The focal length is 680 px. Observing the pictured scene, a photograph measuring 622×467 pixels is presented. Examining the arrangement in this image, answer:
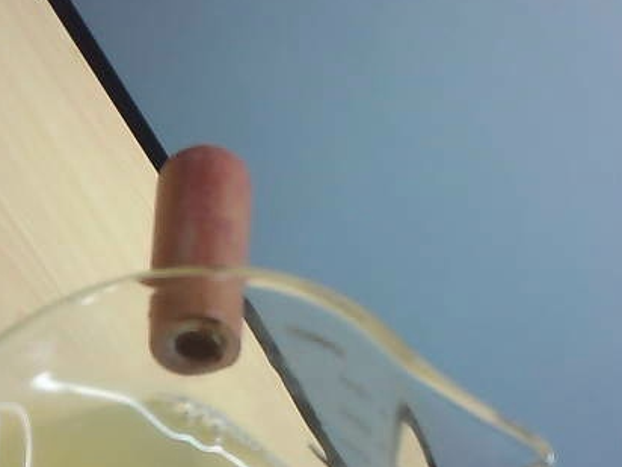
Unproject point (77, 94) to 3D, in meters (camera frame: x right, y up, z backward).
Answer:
(-0.183, 0.109, -0.537)

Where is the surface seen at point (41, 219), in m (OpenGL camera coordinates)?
(-0.174, 0.009, -0.437)

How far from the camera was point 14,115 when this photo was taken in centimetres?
46.8

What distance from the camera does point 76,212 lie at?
46.7 centimetres

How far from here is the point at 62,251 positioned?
0.438 m

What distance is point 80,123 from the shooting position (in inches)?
20.56

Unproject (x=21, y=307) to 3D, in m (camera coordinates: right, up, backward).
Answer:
(-0.167, -0.043, -0.389)

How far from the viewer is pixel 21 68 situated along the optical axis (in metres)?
0.500

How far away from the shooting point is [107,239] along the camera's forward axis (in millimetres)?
478

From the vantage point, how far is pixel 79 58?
56.3 cm

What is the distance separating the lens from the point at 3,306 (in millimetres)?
381

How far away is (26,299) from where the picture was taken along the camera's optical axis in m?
0.396
